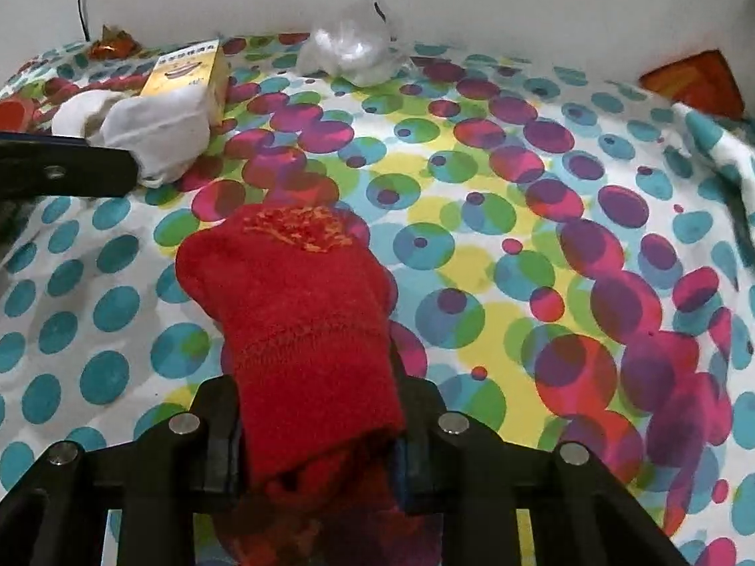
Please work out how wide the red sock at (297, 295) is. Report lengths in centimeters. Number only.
4

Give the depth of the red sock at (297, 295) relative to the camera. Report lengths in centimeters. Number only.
9

